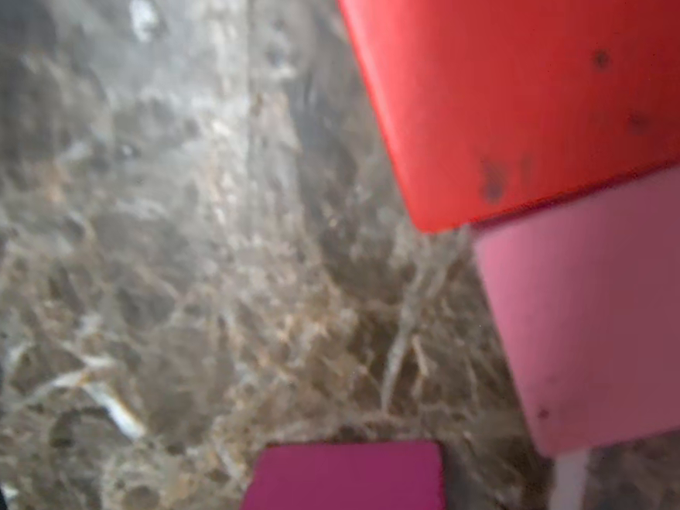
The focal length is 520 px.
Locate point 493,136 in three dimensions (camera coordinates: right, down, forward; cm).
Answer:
(1.3, -0.9, 4.4)

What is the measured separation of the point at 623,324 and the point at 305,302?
0.040 m

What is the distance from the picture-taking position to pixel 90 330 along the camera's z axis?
80mm

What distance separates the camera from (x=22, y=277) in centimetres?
7.7

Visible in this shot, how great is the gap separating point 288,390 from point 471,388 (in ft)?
0.090

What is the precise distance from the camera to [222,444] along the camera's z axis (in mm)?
86

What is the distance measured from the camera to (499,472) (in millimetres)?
80

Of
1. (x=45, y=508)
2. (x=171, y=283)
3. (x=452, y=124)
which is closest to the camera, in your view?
(x=452, y=124)

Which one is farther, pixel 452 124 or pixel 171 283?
pixel 171 283

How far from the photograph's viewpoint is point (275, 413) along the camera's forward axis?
0.081 metres

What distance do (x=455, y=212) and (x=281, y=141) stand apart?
0.025 meters

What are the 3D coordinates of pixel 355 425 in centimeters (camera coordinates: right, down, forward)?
(0.3, 2.5, 8.0)

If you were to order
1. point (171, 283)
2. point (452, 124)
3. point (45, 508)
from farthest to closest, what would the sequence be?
point (45, 508) > point (171, 283) > point (452, 124)

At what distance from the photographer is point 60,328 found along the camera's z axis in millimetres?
80

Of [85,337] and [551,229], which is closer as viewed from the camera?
[551,229]

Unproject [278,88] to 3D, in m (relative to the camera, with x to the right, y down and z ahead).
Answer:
(-0.007, -0.017, 0.061)

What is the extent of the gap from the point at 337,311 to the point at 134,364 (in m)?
0.033

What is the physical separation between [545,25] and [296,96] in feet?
0.096

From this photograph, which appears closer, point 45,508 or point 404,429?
point 404,429

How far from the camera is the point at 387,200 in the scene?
2.52 inches

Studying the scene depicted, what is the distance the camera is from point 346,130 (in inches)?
2.42

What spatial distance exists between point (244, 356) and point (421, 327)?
0.026m

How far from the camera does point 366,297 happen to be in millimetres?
70
